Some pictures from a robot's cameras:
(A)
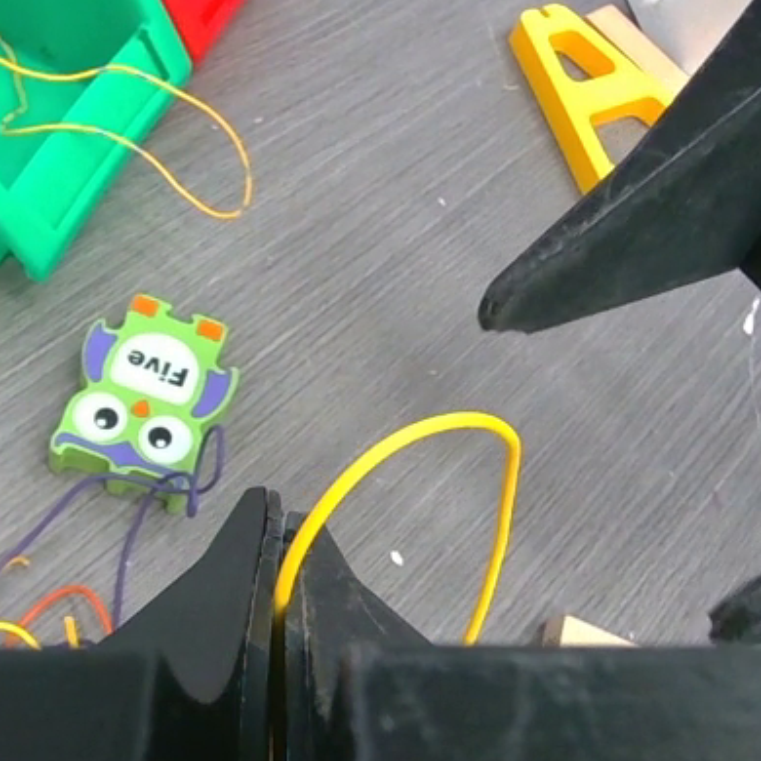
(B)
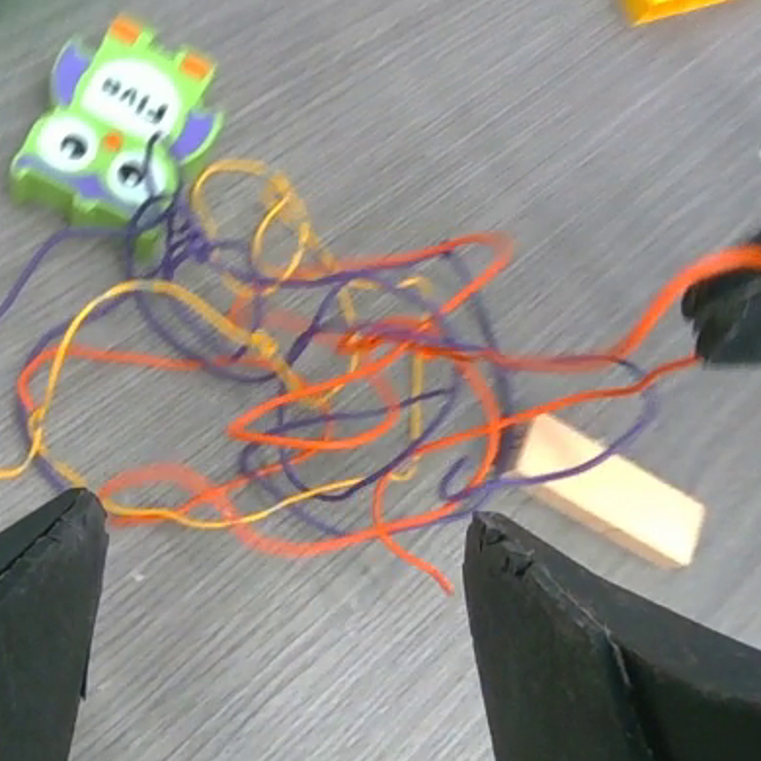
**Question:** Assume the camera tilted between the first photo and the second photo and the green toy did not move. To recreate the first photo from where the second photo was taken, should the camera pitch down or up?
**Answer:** Up.

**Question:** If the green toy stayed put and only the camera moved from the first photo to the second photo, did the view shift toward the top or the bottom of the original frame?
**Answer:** The bottom.

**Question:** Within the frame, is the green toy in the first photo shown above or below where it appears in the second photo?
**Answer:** Below.

